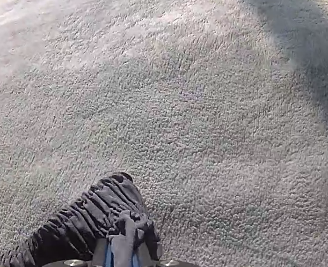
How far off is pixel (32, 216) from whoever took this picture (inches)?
~8.3 in.
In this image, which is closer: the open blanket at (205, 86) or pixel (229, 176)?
Pixel (229, 176).
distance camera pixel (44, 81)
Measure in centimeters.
~30.5 cm.
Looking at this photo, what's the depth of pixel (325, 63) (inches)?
~9.4 in.
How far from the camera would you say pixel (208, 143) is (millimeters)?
~217 mm.
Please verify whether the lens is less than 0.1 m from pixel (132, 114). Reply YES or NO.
NO.
